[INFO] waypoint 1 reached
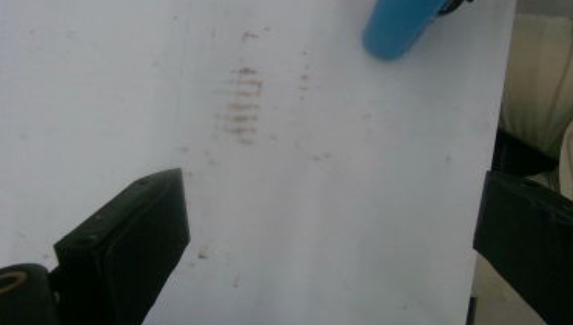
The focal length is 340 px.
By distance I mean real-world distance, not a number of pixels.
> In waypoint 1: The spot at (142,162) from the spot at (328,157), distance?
0.180 m
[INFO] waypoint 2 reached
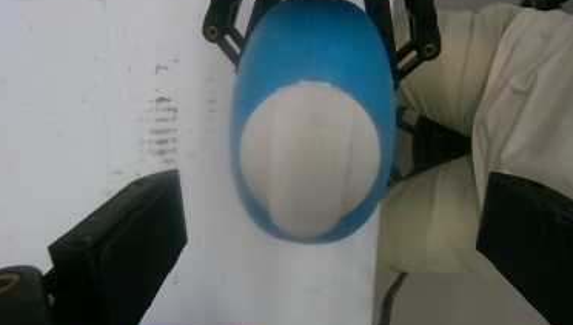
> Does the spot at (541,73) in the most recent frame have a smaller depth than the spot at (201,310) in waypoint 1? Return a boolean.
false
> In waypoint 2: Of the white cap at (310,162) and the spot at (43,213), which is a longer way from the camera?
the spot at (43,213)
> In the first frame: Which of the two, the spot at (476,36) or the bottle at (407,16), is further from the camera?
the spot at (476,36)
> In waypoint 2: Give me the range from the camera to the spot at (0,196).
0.389 m
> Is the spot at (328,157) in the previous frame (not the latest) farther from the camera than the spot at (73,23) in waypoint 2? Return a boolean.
false
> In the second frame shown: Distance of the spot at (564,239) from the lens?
0.066 m
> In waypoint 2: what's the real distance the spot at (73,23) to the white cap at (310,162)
0.394 m
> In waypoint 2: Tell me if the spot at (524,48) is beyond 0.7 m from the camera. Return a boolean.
false
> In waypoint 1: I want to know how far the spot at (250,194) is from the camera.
0.323 m
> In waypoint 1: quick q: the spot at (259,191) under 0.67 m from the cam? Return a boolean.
true
